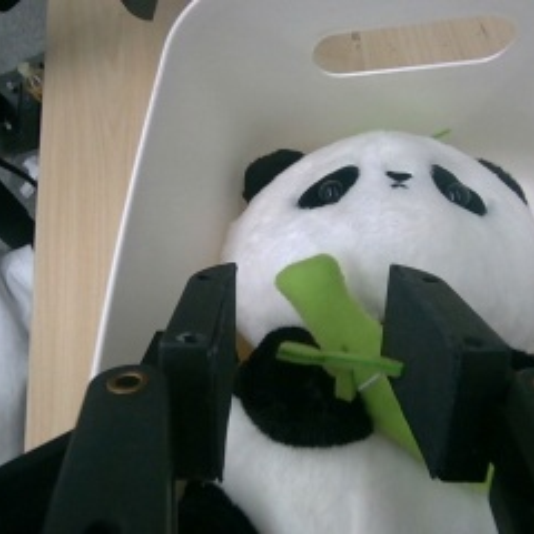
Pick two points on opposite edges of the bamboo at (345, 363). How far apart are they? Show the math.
Real span ~ 6.6 cm
Edge pixels: (281, 272), (406, 451)
Span in the image = sqrt((406 - 281)**2 + (451 - 272)**2) = 218 px
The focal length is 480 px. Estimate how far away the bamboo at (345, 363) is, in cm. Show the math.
Distance from the camera = focal length * real span / span in the image = 480 * 6.6 / 218 = 14.5 cm
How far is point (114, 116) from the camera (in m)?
0.38
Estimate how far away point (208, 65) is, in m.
0.21
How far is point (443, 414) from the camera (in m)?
0.08
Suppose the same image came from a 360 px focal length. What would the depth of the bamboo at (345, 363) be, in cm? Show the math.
Distance from the camera = focal length * real span / span in the image = 360 * 6.6 / 218 = 10.9 cm
